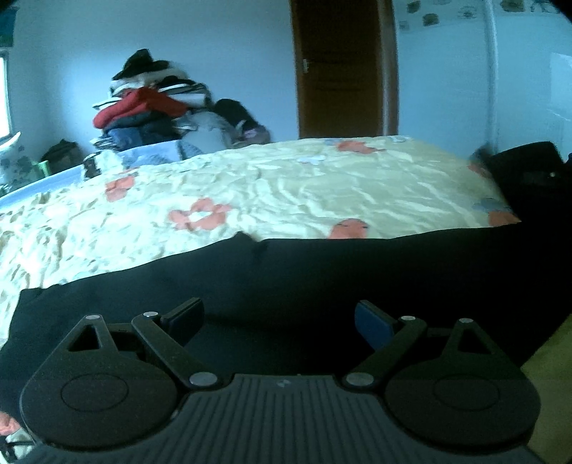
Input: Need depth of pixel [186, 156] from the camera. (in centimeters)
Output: 94.5
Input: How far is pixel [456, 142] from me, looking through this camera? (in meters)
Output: 0.943
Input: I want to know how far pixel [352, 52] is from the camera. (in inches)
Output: 81.9
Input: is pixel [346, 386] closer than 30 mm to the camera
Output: No.
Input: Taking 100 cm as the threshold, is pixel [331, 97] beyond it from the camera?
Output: Yes.
